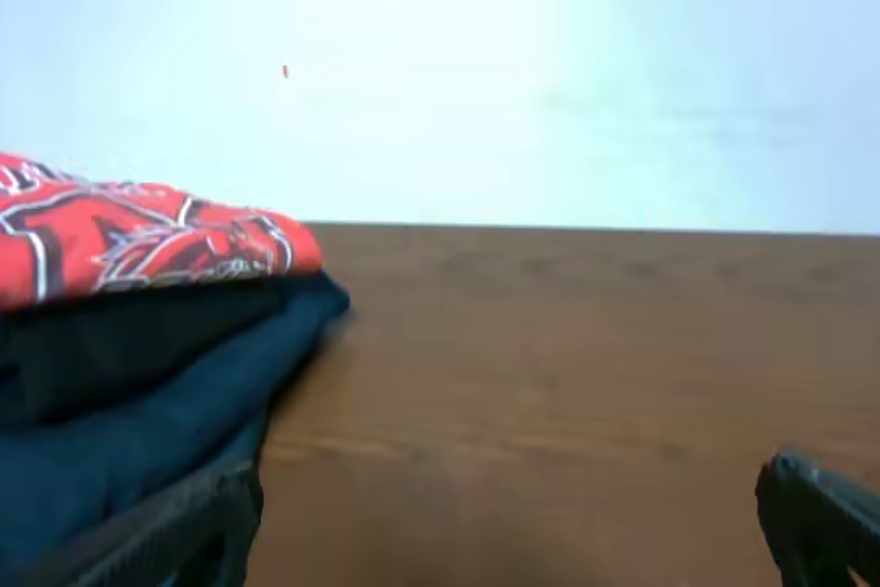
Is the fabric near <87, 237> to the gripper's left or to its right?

Looks like left.

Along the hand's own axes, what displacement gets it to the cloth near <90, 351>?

It's 0.203 m left, 0.063 m down and 0.143 m forward in the gripper's frame.

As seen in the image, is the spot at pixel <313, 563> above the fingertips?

No.

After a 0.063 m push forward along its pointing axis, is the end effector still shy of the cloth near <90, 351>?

Yes.

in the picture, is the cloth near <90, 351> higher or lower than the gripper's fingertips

In the picture, the cloth near <90, 351> appears higher than the gripper's fingertips.

